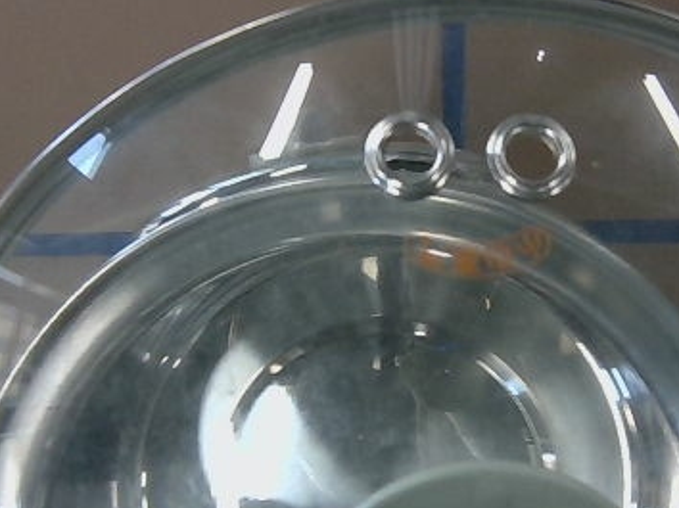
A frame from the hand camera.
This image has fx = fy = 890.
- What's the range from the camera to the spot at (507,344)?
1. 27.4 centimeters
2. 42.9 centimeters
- 1. 27.4 centimeters
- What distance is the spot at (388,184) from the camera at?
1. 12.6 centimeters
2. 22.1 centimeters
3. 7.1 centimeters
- 2. 22.1 centimeters
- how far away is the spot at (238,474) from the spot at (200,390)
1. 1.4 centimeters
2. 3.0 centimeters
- 2. 3.0 centimeters
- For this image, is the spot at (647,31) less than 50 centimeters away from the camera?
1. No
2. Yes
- 2. Yes
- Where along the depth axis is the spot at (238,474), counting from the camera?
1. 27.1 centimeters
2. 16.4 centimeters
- 1. 27.1 centimeters
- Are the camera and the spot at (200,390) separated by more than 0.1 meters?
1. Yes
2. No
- 1. Yes
